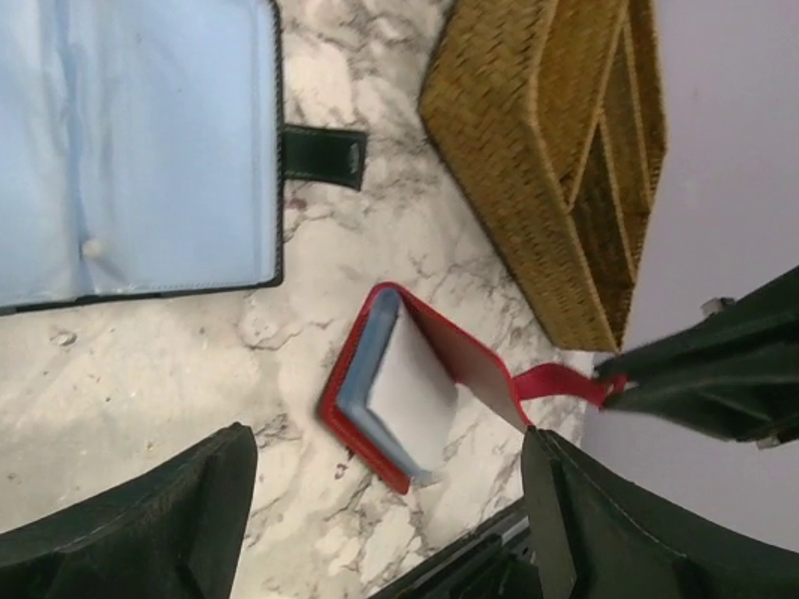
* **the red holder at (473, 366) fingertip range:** 6.1 in
